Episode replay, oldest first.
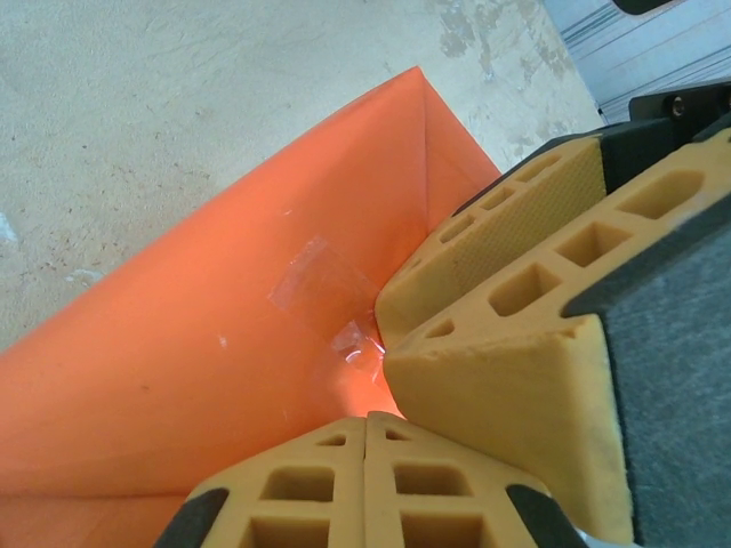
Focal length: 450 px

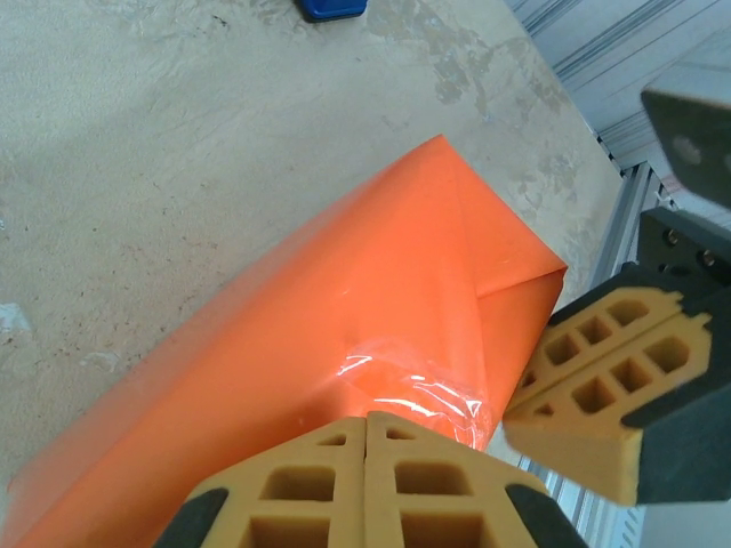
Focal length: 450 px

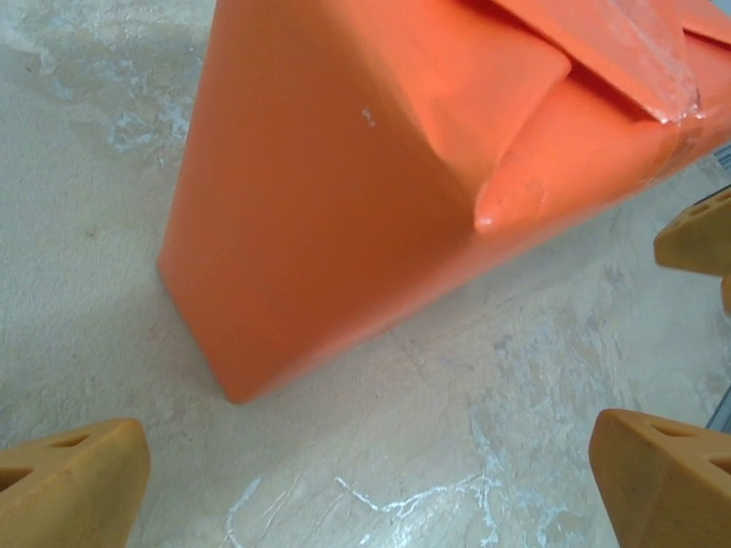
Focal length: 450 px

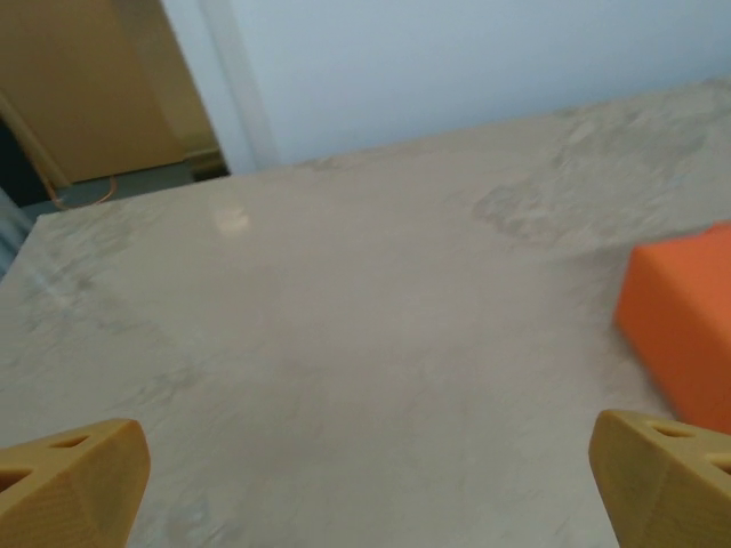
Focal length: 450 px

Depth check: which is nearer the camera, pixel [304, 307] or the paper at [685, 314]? The paper at [685, 314].
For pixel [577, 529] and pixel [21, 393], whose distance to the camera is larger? Pixel [21, 393].
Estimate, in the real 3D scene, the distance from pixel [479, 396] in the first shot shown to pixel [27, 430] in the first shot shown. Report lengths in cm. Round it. 7 cm.
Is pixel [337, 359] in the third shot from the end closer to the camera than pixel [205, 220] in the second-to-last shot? Yes.
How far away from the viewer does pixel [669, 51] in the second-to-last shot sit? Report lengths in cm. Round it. 10 cm.
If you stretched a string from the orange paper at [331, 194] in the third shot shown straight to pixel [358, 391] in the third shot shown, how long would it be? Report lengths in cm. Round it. 14 cm.
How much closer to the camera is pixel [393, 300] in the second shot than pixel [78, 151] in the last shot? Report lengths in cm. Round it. 186 cm.
